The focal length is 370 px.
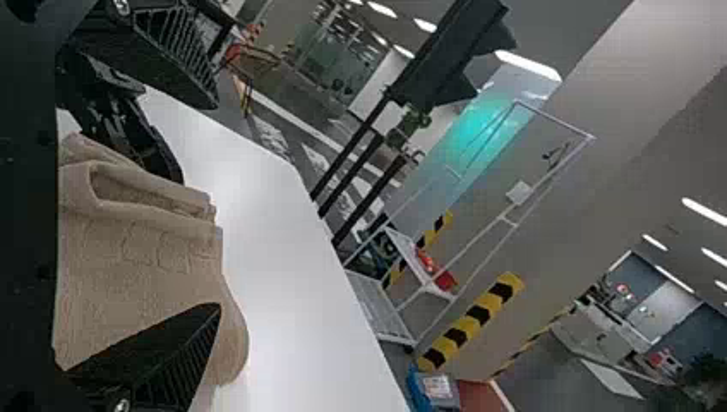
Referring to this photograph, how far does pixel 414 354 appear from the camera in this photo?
2.292 m

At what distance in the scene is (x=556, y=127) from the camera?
2.205 metres

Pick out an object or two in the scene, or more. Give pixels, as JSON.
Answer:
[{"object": "towel", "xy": [138, 258]}]

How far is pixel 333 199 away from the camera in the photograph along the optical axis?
2650mm

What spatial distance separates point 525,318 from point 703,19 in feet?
5.993

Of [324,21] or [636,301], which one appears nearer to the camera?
[324,21]

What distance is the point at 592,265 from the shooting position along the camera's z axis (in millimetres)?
2288

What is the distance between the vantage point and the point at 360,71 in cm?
693.3

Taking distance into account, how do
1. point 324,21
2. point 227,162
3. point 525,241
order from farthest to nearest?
point 324,21
point 525,241
point 227,162

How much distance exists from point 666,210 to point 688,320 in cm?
970.5

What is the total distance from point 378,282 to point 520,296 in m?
0.963

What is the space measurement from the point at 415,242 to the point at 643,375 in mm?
9105

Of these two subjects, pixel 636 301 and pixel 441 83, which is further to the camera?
pixel 636 301

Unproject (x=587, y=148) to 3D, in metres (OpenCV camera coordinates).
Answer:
(1.188, -0.304, 2.015)

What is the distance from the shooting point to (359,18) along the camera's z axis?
646.7 cm

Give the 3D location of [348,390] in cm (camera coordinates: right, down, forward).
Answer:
(-2.3, 21.3, 42.5)

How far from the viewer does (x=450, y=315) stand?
2.217 meters

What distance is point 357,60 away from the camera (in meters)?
6.827
